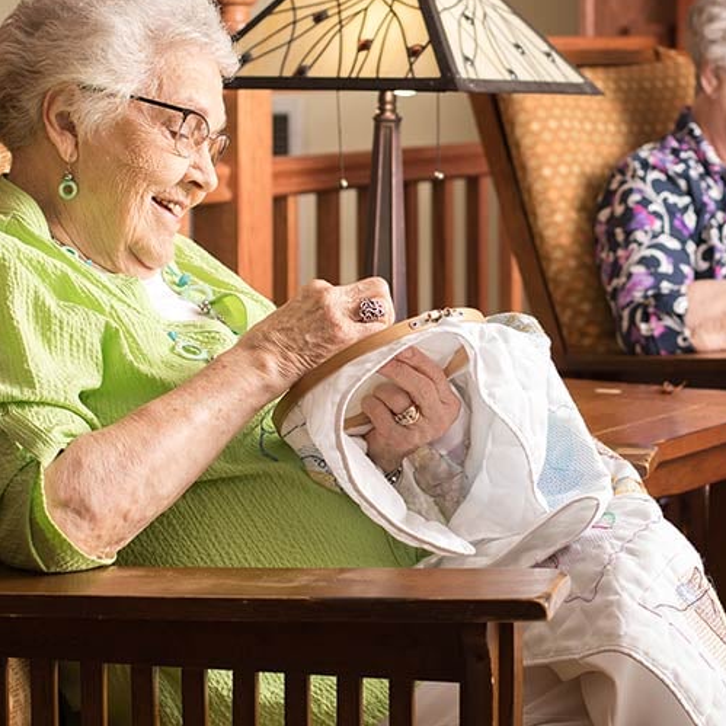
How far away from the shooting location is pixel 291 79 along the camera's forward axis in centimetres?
399

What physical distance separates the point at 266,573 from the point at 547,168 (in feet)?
8.88

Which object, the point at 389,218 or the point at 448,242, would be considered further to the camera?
the point at 448,242

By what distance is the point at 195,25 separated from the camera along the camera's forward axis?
3.21 metres

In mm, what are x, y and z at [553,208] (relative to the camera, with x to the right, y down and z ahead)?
(307, -248, 5267)

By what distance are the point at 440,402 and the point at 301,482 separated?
16 cm

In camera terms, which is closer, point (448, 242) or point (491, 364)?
point (491, 364)

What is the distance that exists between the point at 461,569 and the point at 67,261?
1.96ft

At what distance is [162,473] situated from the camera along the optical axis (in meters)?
2.71

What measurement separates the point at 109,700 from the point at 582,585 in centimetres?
44

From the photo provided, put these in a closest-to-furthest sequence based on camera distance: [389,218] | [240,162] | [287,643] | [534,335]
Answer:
[287,643] < [534,335] < [389,218] < [240,162]

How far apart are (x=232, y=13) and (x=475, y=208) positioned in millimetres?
1773

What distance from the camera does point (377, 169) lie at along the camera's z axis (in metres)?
4.05

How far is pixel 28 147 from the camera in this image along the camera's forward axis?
3140 millimetres

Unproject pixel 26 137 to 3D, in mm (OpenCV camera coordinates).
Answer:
(-320, -215, 3131)

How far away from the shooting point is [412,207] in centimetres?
612

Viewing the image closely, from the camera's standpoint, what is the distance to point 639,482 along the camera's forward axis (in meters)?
3.32

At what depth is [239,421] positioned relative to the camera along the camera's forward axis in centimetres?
281

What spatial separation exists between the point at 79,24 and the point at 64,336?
0.36m

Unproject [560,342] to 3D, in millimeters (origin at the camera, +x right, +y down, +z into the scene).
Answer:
(319, -33, 5286)

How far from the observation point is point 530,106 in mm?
5322

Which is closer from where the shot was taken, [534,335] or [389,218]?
[534,335]

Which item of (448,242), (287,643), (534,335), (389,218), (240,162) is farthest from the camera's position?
(448,242)
